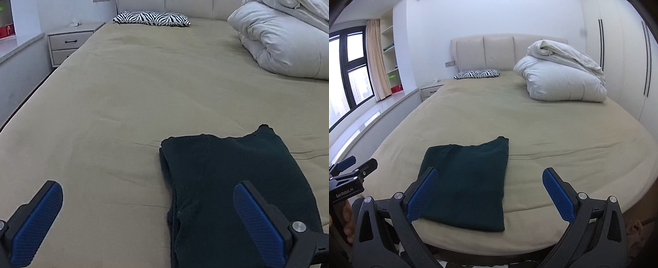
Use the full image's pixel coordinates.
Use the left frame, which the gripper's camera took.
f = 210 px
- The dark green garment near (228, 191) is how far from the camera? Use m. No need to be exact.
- Approx. 0.28 m
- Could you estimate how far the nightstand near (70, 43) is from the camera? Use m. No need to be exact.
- Approx. 1.48 m
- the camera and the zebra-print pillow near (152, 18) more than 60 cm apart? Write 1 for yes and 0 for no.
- 1
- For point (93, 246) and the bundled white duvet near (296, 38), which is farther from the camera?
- The bundled white duvet near (296, 38)
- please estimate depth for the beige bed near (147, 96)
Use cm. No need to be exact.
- Approx. 49 cm
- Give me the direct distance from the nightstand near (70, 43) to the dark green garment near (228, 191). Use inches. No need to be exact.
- Approx. 66 in
